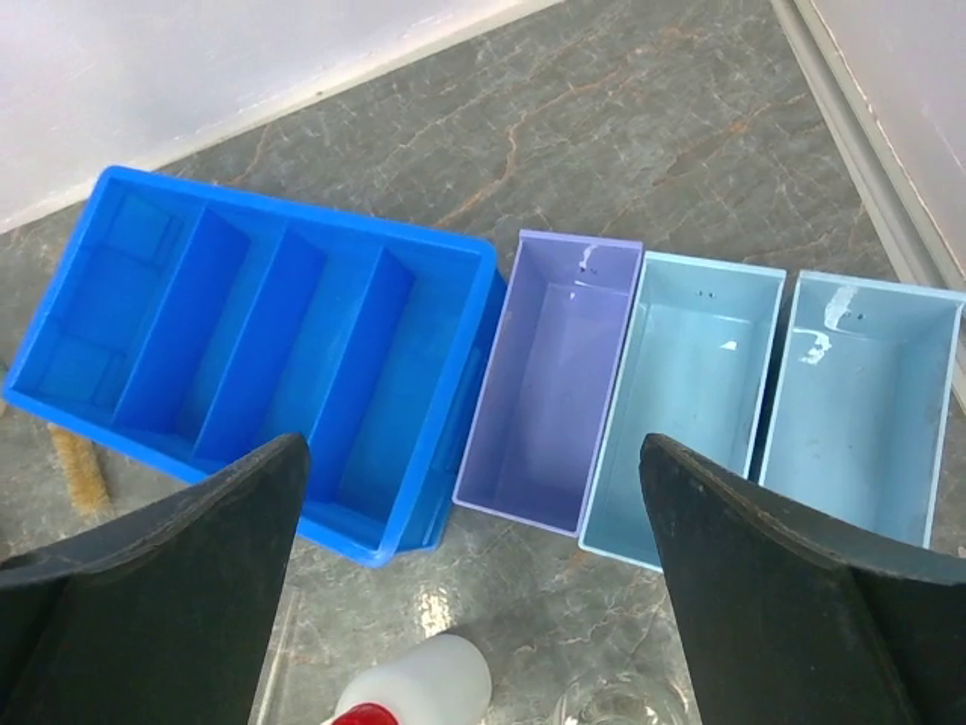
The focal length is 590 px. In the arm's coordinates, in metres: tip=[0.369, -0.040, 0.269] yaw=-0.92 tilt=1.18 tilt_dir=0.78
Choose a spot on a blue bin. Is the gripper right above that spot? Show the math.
Blue bin: at (213, 320)
Going straight down, the gripper lands at: (591, 505)
Offset right in the picture ≈ -0.301 m
Offset up in the picture ≈ 0.155 m
Picture right, in the arm's axes = (cos(yaw), sin(yaw)) = (cos(-0.92), sin(-0.92)) = (0.606, -0.796)
Picture up, in the arm's axes = (-sin(yaw), cos(yaw)) = (0.796, 0.606)
Move = offset right × picture right + offset up × picture up = -0.301 × (0.606, -0.796) + 0.155 × (0.796, 0.606) = (-0.059, 0.334) m
Target = tip + move = (0.369, -0.040) + (-0.059, 0.334) = (0.310, 0.294) m
Length of the move = √((-0.059)² + 0.334²) = 0.339 m
Lined up (within 0.02 m)? 0.339 ≥ 0.02, so no
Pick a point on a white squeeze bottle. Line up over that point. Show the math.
White squeeze bottle: at (438, 683)
Going straight down, the gripper lands at: (591, 505)
Offset right in the picture ≈ -0.074 m
Offset up in the picture ≈ -0.093 m
Picture right, in the arm's axes = (cos(yaw), sin(yaw)) = (cos(-0.92), sin(-0.92)) = (0.606, -0.796)
Picture up, in the arm's axes = (-sin(yaw), cos(yaw)) = (0.796, 0.606)
Move = offset right × picture right + offset up × picture up = -0.074 × (0.606, -0.796) + (-0.093) × (0.796, 0.606) = (-0.119, 0.003) m
Target = tip + move = (0.369, -0.040) + (-0.119, 0.003) = (0.250, -0.037) m
Length of the move = √((-0.119)² + 0.003²) = 0.119 m
Lined up before moving (within 0.02 m)? 0.119 ≥ 0.02, so no
